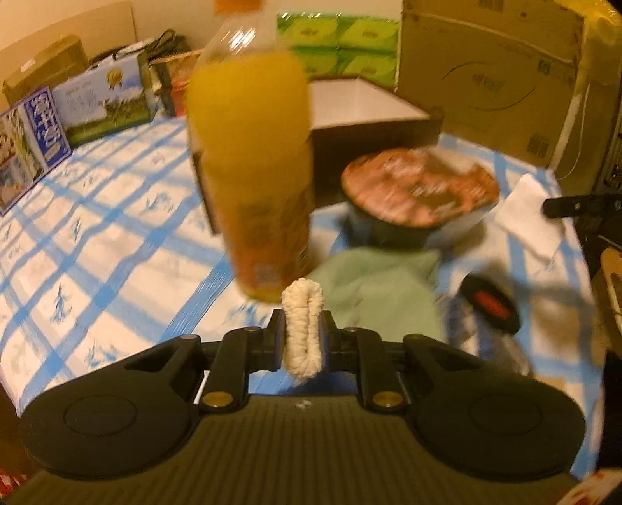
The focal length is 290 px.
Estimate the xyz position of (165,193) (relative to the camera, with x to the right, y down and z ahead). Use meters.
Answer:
(-0.233, -0.094, 0.419)

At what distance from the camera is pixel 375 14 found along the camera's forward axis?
81.8 centimetres

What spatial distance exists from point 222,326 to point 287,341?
0.145m

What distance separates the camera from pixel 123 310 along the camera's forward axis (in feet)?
0.897

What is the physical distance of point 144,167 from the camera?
0.481m

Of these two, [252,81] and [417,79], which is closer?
[252,81]

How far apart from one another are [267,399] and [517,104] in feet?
2.263

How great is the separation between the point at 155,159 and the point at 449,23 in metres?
0.662

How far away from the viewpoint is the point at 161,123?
0.639 metres

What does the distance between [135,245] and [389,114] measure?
18.41 inches

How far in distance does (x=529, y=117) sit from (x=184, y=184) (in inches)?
27.99

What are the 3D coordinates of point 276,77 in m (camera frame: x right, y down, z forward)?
(-0.021, -0.109, 0.156)

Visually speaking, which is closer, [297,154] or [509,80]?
[297,154]

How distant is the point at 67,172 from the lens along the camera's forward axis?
49.6 centimetres

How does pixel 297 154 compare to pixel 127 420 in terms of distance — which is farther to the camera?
pixel 297 154

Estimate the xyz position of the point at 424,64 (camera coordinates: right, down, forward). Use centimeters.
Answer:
(24.5, -39.8, 48.9)

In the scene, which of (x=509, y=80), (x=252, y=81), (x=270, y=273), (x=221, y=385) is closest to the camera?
(x=221, y=385)

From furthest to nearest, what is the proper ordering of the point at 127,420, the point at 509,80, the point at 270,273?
the point at 509,80
the point at 270,273
the point at 127,420

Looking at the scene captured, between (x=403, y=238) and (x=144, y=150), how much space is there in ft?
1.847

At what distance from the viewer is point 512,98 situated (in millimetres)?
442

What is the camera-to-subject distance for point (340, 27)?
1.569 ft

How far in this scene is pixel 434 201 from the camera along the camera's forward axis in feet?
0.883

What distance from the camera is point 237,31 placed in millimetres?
134
